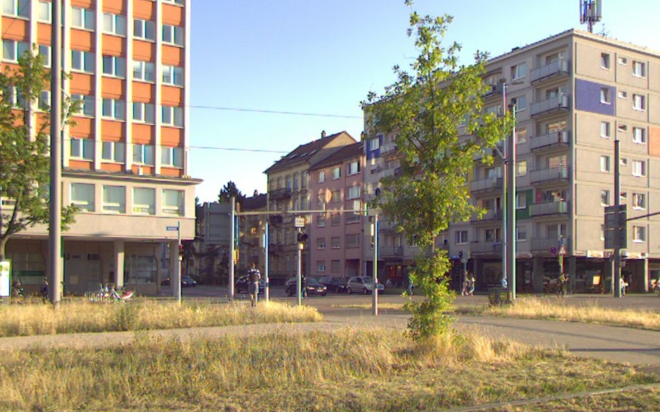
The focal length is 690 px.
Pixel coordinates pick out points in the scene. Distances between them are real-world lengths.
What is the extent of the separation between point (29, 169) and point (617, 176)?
1867 inches

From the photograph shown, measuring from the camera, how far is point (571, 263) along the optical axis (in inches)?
2667

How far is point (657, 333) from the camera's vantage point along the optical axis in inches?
599

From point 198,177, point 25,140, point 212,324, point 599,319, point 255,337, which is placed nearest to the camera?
point 255,337

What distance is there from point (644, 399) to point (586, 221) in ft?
174

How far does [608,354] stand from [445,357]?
10.0ft

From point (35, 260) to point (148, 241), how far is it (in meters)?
8.45

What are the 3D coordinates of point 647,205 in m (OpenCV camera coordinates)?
(28.39, 0.04, 62.49)

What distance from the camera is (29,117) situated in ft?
144

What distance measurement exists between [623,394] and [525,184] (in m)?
54.7

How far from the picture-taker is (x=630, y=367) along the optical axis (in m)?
10.4

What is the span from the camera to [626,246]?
60.6 m

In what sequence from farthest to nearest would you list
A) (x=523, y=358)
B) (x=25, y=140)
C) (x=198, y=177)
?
(x=198, y=177) > (x=25, y=140) > (x=523, y=358)

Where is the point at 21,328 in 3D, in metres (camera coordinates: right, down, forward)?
(-7.12, 2.72, 15.45)

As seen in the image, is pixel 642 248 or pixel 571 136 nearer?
pixel 571 136

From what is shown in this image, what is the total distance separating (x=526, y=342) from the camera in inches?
498

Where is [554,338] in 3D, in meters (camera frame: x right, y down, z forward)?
(4.48, 2.57, 13.75)

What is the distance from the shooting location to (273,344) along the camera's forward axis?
39.6ft

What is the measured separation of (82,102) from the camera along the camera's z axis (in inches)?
1830

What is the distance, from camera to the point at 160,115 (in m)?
53.7

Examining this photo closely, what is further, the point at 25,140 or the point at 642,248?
the point at 642,248

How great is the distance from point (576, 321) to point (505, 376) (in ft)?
29.7

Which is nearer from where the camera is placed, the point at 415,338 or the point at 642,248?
the point at 415,338
